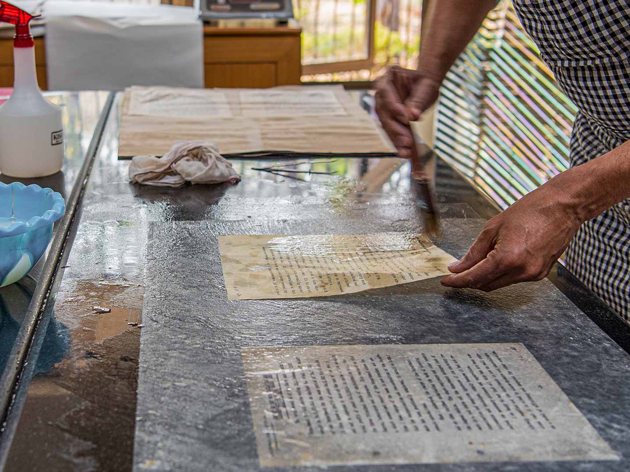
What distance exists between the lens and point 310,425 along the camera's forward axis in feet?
1.90

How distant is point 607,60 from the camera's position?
1009 millimetres

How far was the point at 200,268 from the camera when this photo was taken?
0.88 meters

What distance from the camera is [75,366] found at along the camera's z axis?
67 cm

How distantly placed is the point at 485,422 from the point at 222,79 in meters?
2.25

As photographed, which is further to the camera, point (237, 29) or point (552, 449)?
point (237, 29)

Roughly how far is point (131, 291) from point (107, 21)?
6.15ft

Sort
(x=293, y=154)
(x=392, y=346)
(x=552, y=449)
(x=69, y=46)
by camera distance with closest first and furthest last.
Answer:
1. (x=552, y=449)
2. (x=392, y=346)
3. (x=293, y=154)
4. (x=69, y=46)

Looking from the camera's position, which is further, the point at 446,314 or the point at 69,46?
the point at 69,46

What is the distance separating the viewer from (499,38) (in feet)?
8.35

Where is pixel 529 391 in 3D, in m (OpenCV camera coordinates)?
(0.18, 0.13, 0.64)

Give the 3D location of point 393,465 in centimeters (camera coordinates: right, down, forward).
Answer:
(6, 17, 54)

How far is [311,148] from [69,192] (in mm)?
470

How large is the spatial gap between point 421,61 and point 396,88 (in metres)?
0.12

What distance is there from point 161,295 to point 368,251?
28 cm

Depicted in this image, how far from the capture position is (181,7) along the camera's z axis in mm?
2866

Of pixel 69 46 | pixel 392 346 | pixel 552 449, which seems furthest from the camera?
pixel 69 46

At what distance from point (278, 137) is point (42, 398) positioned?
0.93m

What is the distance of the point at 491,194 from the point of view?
2.67 m

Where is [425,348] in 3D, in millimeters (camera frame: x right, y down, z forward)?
(105, 107, 713)

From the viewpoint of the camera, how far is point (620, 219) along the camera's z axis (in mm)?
1087

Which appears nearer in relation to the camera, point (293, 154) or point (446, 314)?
point (446, 314)

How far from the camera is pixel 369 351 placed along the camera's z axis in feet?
2.31
